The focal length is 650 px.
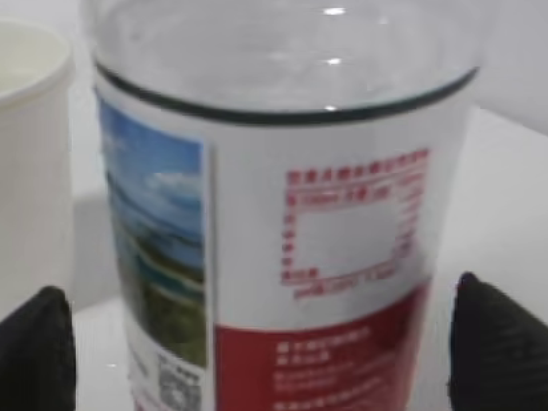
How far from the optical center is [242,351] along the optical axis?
0.099 metres

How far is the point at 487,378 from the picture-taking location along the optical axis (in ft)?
0.344

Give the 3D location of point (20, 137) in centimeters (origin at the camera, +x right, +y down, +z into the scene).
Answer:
(-7.9, -2.1, 20.4)

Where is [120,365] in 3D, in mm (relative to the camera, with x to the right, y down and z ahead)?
(-49, 51, 208)

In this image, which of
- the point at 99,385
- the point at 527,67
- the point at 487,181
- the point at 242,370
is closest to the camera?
the point at 242,370

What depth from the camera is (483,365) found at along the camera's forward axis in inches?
4.18

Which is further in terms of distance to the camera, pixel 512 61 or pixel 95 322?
pixel 512 61

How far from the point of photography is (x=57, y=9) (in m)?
0.534

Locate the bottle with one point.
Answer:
(282, 244)

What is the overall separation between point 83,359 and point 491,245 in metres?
0.162

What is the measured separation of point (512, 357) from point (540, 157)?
0.256 m

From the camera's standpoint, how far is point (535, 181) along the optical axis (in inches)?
12.16

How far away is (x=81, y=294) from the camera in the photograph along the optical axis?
23.7cm

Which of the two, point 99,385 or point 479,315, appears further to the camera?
point 99,385

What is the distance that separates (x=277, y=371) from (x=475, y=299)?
0.119ft

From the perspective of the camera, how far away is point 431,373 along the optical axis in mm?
208

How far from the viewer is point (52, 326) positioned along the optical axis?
4.19 inches

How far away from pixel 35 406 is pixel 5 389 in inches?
0.45
